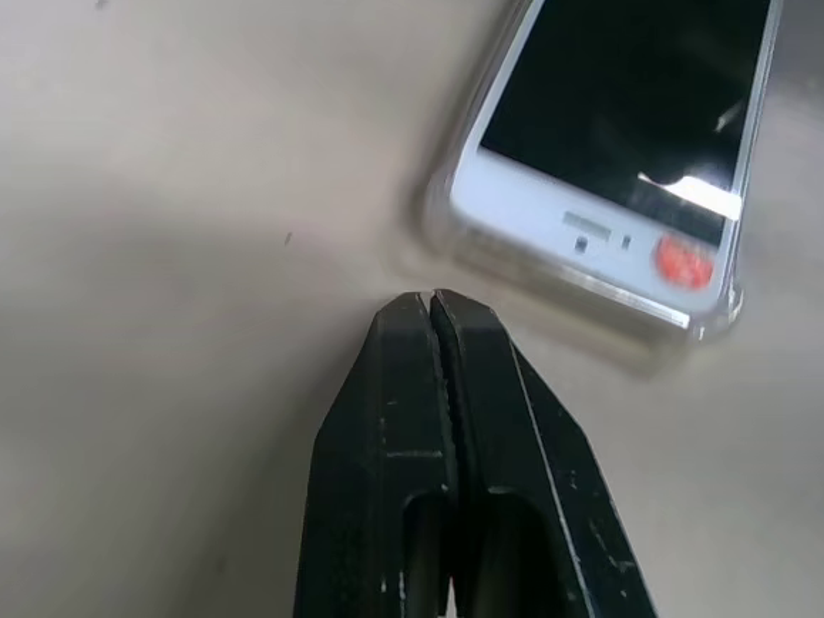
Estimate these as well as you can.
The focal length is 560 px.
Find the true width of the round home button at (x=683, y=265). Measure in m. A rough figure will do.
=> roughly 0.01 m
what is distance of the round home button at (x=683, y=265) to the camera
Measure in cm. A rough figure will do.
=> That's 10 cm.
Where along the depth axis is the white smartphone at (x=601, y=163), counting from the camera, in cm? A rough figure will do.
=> The camera is 11 cm from the white smartphone at (x=601, y=163).
